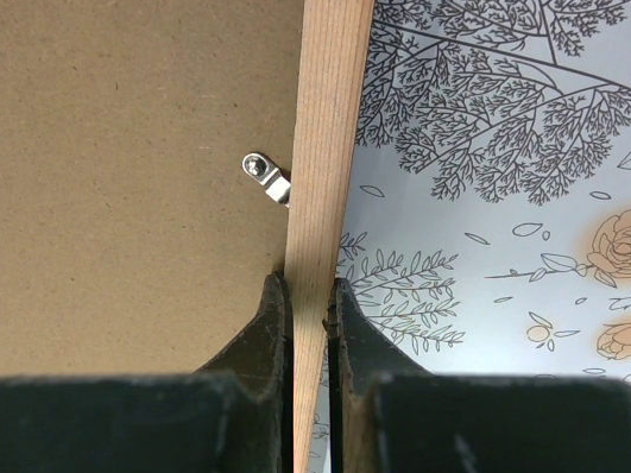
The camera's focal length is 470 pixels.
Q1. Give me the range from the camera to pixel (538, 355). Roughly is fine.
A1. About 0.17 metres.

Q2. What's the as-the-crow-flies distance from pixel (100, 351) to pixel (563, 281)? Roughly is fine.
A2. About 0.17 metres.

Q3. Say which is nearer to the lens: pixel (302, 143) or pixel (563, 281).
A3. Pixel (302, 143).

Q4. closer one? pixel (100, 351) / pixel (177, 21)
A4. Pixel (177, 21).

Q5. Could you estimate how far pixel (492, 256) is from the camera? Roughly is fine.
A5. About 0.15 metres.

